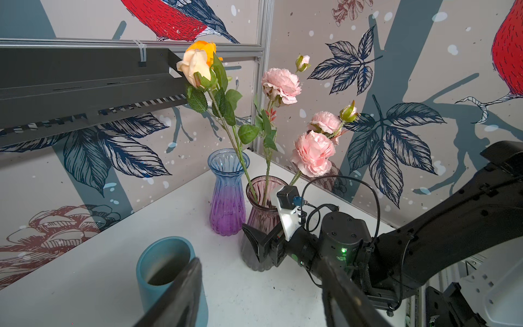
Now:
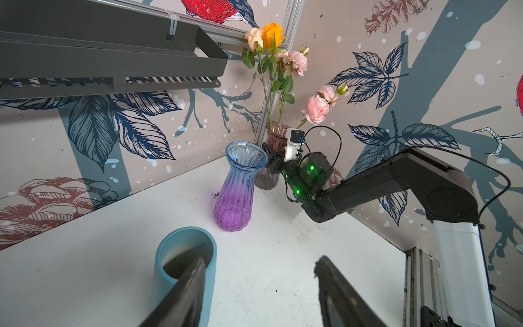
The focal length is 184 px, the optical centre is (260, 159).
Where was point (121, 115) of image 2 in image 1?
[111, 142]
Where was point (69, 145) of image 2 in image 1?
[67, 176]
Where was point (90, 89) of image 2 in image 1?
[69, 126]
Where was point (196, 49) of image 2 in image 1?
[170, 69]
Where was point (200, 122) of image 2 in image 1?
[189, 136]
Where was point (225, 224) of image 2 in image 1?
[221, 229]
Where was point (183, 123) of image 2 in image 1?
[173, 140]
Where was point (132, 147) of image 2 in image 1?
[127, 169]
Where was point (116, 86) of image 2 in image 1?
[90, 120]
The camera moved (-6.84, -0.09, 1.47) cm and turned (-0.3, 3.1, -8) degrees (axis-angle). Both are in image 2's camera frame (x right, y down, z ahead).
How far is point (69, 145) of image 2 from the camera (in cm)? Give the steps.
Same point in image 1: (67, 176)
Lens distortion: small
With the camera's turn undone = (67, 176) rotated by (0.3, -3.1, 8) degrees = (44, 147)
Shift in x = 44 − 69 = -25 px
Pixels from centre = 44 − 260 = -216 px
Depth = (focal length × move right − pixels from centre × move ahead) / shift = (184 × (-6.84) − (-216) × 1.47) / (-25) = (-1258.56 − (-317.52)) / (-25) = -941.04 / (-25) = 37.6 cm
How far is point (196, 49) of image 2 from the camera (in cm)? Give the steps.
Same point in image 1: (170, 69)
Lens distortion: small, but non-square pixels can throw off triangulation
Estimated depth ≈ 43.7 cm
